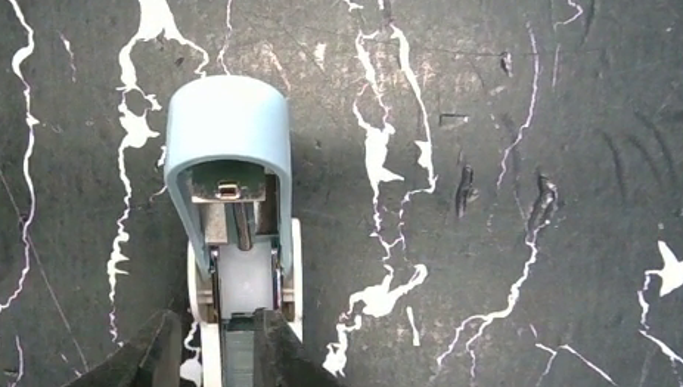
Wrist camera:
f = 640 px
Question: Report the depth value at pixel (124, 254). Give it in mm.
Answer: 171 mm

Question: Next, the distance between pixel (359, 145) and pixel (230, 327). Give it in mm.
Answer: 59 mm

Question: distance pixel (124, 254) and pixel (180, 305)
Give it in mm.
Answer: 21 mm

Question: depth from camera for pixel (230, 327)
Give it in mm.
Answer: 167 mm

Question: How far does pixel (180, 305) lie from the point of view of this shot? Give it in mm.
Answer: 174 mm

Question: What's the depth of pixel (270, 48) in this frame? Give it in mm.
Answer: 171 mm

